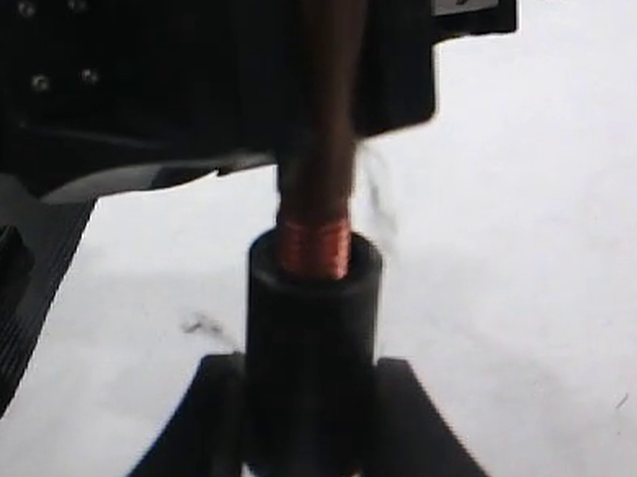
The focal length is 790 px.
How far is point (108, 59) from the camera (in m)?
0.12
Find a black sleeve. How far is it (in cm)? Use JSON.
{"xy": [314, 363], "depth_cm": 10.1}
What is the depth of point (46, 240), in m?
0.46
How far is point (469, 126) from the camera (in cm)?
43.9
